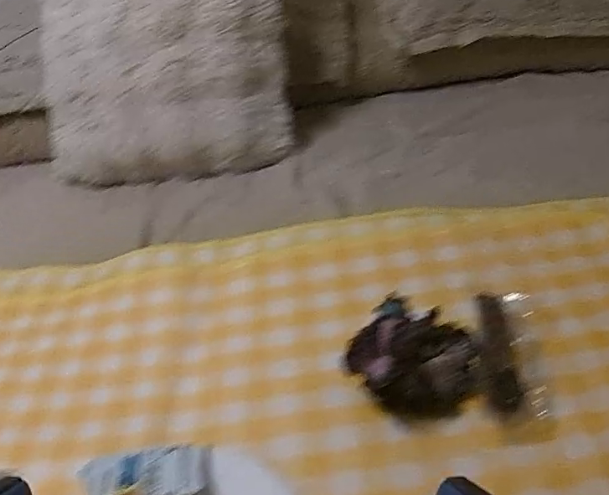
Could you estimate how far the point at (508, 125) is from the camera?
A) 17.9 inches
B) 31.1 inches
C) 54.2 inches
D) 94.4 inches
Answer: B
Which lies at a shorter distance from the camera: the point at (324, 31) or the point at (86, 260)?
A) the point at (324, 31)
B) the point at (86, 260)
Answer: B
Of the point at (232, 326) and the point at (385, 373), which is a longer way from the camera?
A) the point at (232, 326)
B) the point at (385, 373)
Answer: A
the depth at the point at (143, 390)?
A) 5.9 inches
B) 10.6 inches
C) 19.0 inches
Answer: C
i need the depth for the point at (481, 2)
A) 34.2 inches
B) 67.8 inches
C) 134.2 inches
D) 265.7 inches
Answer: A
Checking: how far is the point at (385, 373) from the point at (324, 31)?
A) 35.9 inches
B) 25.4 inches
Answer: B
